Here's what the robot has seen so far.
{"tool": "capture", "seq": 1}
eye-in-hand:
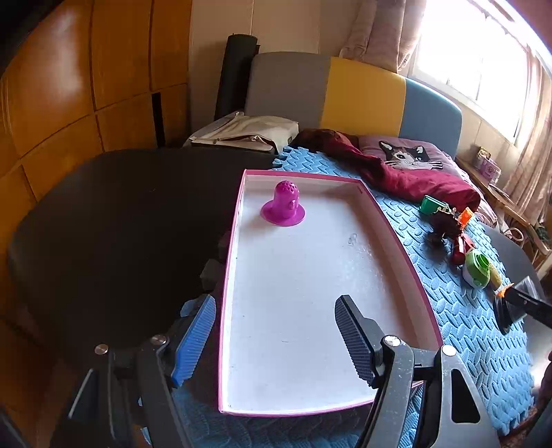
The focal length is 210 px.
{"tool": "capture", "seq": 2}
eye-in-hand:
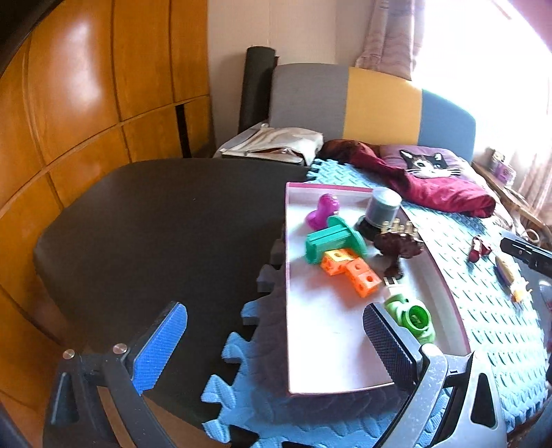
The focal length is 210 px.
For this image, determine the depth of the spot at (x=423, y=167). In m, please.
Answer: 0.630 m
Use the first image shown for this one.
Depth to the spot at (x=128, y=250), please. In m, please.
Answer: 0.234 m
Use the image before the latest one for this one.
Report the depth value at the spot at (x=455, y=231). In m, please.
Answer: 0.242 m
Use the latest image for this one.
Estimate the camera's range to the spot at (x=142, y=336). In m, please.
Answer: 0.070 m
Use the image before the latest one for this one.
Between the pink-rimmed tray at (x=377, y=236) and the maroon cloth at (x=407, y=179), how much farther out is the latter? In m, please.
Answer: 0.097 m
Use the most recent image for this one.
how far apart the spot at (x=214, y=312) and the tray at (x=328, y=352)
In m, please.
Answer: 0.124 m
